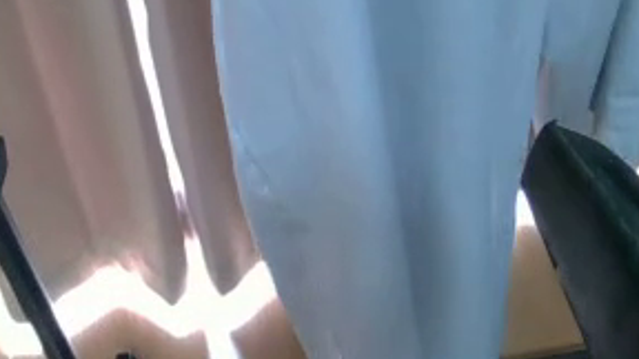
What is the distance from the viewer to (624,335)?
0.11 meters

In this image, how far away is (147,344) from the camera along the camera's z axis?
96.1 cm

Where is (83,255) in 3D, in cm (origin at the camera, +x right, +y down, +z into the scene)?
(-33.0, 10.6, 97.2)

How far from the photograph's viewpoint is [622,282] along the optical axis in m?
0.11

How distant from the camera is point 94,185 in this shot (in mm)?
880

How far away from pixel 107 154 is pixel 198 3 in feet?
0.78

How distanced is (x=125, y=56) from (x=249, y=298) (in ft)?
1.38

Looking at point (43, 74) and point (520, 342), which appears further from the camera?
point (520, 342)

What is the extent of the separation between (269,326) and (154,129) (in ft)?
1.11

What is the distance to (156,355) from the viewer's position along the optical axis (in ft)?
3.11

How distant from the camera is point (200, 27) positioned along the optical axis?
2.355 ft

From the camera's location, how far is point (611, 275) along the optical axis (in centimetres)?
11.7

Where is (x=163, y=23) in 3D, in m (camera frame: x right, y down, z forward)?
(-0.154, -0.154, 0.694)

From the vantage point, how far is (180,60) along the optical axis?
73.0cm

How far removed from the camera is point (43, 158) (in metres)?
0.84

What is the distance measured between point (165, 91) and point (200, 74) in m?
0.04

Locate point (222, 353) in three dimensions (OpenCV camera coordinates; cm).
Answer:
(-13.0, 23.1, 95.2)

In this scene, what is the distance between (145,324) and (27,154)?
30.1cm

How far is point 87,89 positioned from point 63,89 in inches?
1.27

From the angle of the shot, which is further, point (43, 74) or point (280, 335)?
point (280, 335)
